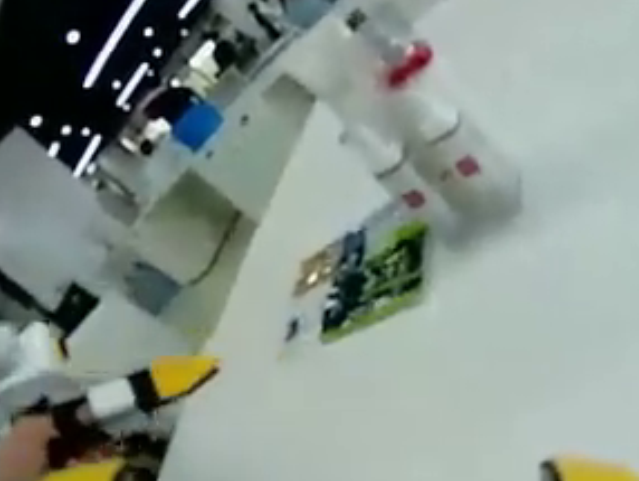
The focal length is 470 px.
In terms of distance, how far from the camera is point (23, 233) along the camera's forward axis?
12.312 feet

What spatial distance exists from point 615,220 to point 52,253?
14.776 ft

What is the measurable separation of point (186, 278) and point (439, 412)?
3690mm

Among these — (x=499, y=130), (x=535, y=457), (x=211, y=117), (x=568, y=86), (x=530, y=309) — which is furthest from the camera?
(x=211, y=117)

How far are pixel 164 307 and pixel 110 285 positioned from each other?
1.960 feet

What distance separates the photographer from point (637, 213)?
0.231 m

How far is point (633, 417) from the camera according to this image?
16.5 centimetres

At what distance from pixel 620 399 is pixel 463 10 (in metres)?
0.760

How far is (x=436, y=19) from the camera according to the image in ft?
2.744

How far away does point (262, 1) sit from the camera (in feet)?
16.928

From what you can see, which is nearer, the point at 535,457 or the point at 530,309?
the point at 535,457

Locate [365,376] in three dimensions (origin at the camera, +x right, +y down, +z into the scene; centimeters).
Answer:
(3.3, 10.0, 33.4)

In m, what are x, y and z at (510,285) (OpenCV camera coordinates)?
(0.122, 0.028, 0.281)

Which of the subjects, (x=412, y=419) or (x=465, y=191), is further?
(x=465, y=191)

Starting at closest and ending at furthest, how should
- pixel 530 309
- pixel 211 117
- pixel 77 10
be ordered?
1. pixel 530 309
2. pixel 211 117
3. pixel 77 10

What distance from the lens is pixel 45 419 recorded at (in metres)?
0.280

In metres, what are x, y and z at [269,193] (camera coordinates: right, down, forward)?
(-0.325, -0.304, 3.012)

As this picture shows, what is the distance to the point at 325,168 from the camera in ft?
2.385

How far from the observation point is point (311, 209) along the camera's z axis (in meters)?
0.655

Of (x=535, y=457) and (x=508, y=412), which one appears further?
(x=508, y=412)

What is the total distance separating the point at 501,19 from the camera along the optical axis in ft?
1.914

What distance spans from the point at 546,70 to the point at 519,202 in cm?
18.4

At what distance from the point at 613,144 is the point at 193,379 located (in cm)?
35.1
